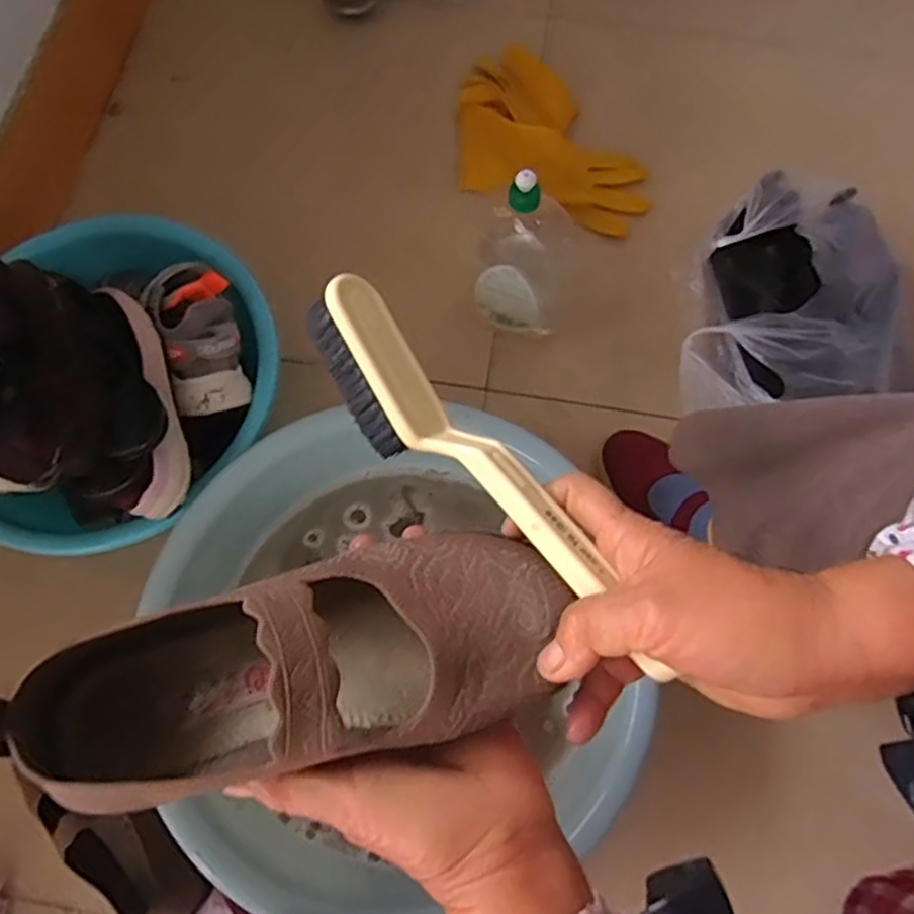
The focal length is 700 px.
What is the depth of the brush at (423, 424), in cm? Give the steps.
Opposite edges: (324, 287), (590, 596)
Physical size parallel to the image plane ≈ 19.1 cm
Size in pixels = √((590 - 324)² + (596 - 287)²) = 408 px
Depth = focal length × physical size / size in pixels = 700 × 19.1 / 408 = 32.8 cm
